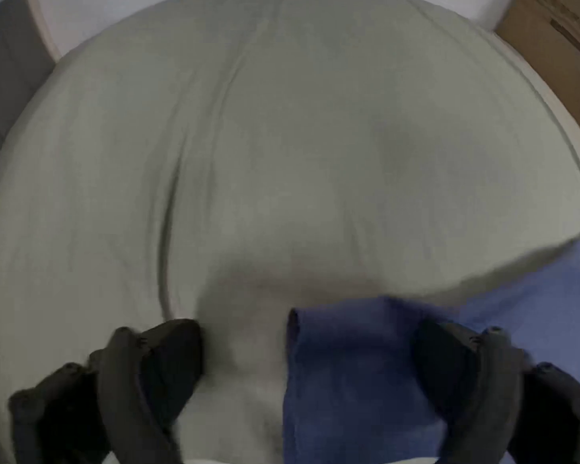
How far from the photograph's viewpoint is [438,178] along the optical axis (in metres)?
0.107

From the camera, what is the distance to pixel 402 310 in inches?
3.37

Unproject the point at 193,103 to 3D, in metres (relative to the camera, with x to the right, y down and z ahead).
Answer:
(-0.067, -0.086, 0.129)

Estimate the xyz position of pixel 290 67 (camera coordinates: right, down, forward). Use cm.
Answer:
(-0.1, -12.3, 14.0)

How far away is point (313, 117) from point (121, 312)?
14.7 cm

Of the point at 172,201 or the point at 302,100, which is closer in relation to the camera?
the point at 172,201

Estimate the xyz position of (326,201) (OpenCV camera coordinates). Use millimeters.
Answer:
(17, -14, 103)

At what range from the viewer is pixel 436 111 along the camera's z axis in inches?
5.01

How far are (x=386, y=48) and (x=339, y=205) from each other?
0.189 metres

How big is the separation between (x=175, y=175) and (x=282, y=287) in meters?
0.081

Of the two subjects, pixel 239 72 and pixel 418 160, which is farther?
pixel 239 72

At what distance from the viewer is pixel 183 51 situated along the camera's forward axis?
0.161m

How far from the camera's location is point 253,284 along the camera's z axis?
9.2 cm

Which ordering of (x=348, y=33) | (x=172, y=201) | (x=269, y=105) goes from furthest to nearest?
(x=348, y=33) → (x=269, y=105) → (x=172, y=201)

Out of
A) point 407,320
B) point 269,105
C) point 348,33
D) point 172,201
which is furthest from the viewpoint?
point 348,33

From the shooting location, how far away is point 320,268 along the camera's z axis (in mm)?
94

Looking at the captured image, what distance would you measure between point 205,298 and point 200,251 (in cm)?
2.1

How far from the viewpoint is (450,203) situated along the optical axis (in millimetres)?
102

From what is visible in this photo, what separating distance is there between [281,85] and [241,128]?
1.85 inches

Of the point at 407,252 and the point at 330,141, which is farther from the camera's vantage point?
the point at 330,141

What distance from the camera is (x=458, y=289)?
87 millimetres

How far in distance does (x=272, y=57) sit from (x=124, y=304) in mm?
195

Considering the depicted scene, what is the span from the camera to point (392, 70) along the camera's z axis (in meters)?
0.143
